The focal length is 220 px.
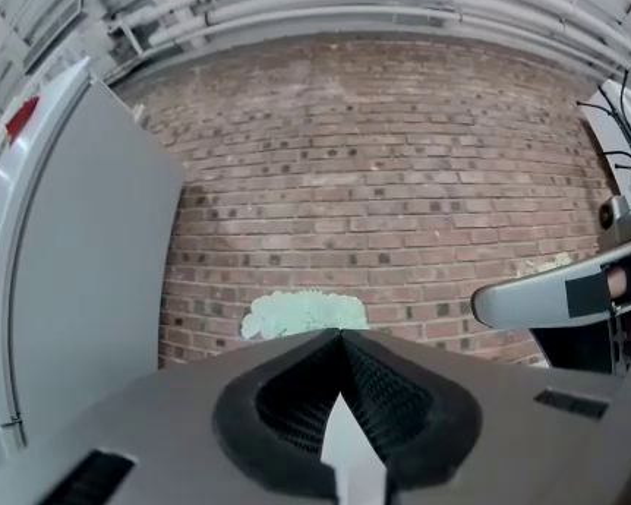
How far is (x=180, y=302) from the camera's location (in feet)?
2.539

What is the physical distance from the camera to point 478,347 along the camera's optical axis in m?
0.589

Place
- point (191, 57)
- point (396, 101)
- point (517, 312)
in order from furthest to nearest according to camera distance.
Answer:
point (191, 57) → point (396, 101) → point (517, 312)

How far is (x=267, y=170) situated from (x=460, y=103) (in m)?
0.936

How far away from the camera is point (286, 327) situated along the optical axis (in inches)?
8.45

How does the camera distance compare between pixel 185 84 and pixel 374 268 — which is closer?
pixel 374 268

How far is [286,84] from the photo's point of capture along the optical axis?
90.9cm

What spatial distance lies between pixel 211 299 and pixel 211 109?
932mm

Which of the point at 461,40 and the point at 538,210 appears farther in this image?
the point at 461,40

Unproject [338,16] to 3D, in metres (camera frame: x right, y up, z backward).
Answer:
(0.111, 1.452, -0.912)

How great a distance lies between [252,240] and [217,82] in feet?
3.293

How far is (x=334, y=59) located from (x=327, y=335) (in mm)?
1332

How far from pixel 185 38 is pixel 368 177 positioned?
4.912 ft

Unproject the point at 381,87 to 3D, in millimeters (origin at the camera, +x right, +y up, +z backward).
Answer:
(298, 768, -826)

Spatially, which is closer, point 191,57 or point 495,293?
point 495,293

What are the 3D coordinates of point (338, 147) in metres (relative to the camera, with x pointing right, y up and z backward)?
(0.087, 0.410, -0.792)

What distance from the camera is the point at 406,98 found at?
0.794 m

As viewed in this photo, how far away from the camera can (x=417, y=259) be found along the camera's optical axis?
2.206ft

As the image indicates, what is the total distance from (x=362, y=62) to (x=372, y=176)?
2.365 ft

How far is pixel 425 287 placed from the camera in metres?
0.653

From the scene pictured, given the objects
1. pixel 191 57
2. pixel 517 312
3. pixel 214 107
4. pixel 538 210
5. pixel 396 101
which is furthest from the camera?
pixel 191 57

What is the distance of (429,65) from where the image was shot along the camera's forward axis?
0.818 m

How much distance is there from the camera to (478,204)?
0.667 metres
